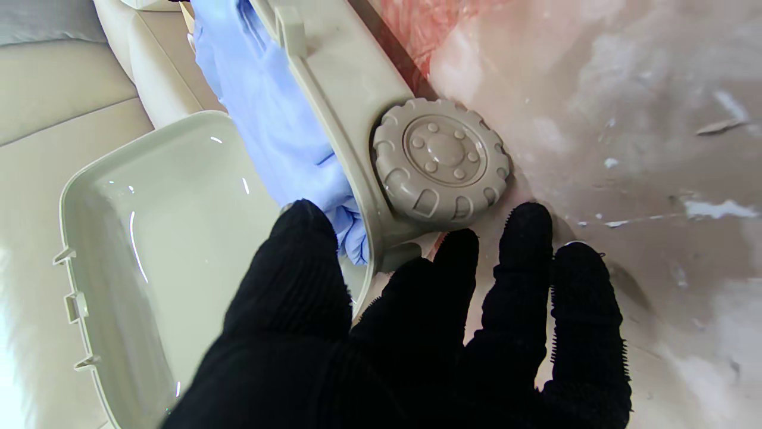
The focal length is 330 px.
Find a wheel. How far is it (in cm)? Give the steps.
Location: (441, 159)
Edges: (373, 140), (506, 185)
Size in pixels = sqrt((506 - 373)**2 + (185 - 140)**2) = 140 px
Actual size ~ 5.5 cm
Distance = focal length * actual size / size in pixels = 330 * 5.5 / 140 = 13.0 cm
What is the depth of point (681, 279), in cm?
10.0
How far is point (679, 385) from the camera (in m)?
0.113
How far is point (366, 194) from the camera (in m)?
0.118
